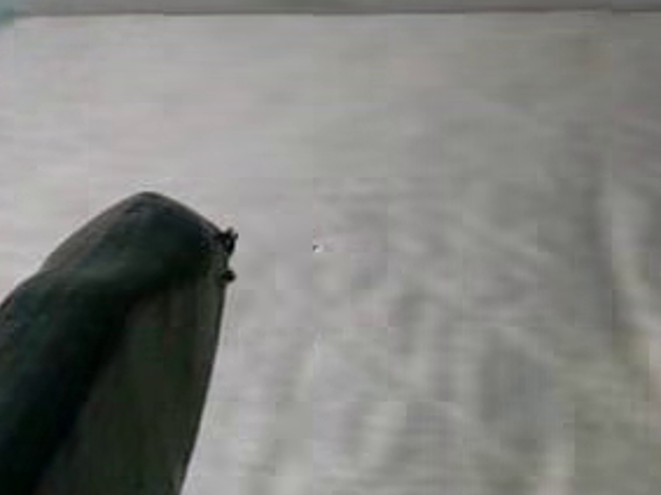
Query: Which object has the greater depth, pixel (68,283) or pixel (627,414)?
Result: Pixel (627,414).
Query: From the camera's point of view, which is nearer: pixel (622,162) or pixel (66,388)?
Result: Pixel (66,388).
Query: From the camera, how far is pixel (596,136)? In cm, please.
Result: 103.0cm.
